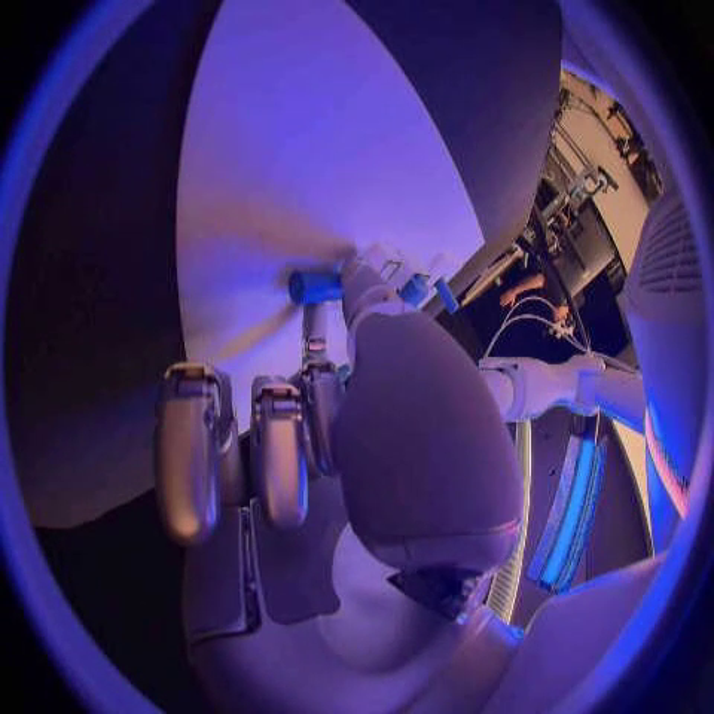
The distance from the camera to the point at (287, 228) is 8.1 cm.
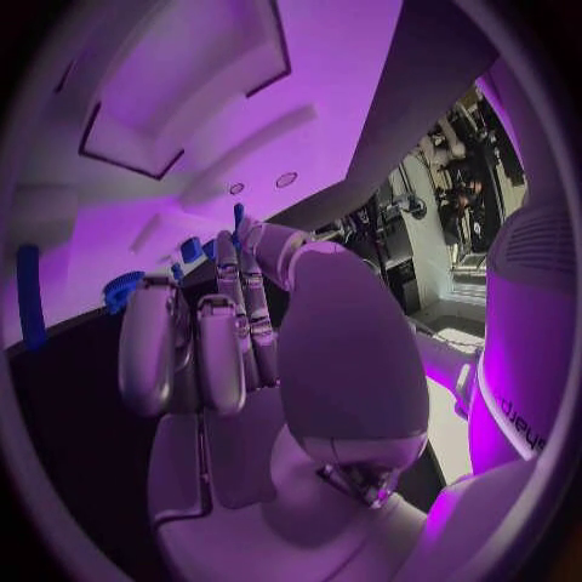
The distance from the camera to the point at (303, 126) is 9.5 cm.
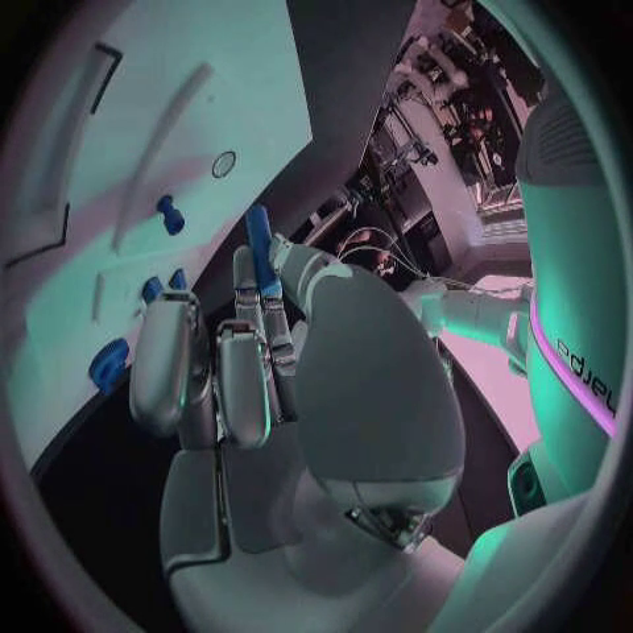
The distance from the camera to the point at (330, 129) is 19.4 cm.
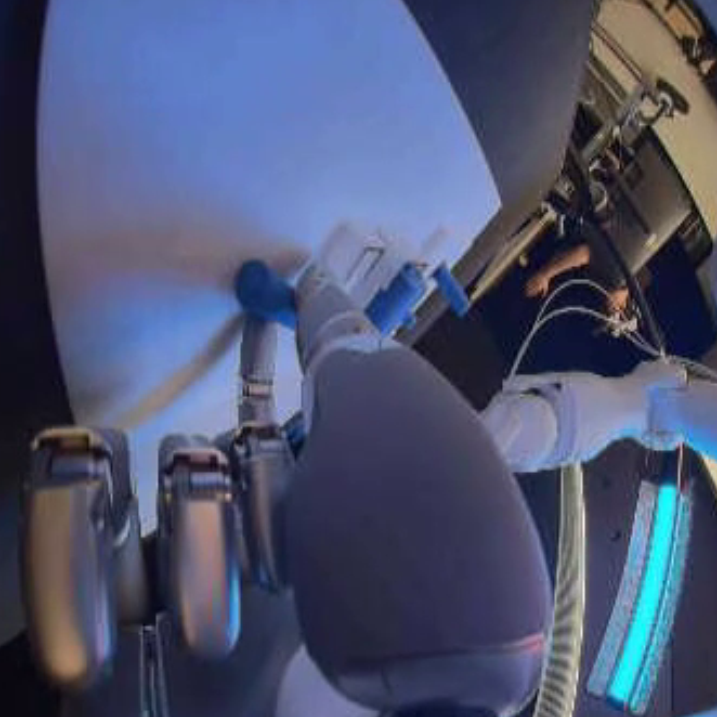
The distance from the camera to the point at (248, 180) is 7.8 cm.
